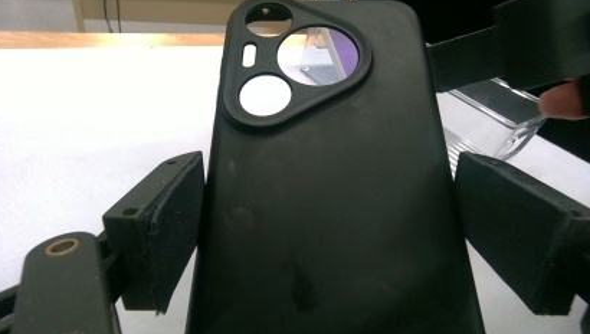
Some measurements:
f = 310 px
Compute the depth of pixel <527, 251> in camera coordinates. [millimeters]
66 mm or so.
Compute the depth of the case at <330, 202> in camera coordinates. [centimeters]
About 8.6 cm from the camera.
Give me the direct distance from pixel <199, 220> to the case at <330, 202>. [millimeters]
Straight line: 37 mm.
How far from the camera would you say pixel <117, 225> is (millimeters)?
61 mm.
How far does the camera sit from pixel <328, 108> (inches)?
3.9 in or so.
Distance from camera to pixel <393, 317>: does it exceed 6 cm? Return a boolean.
True
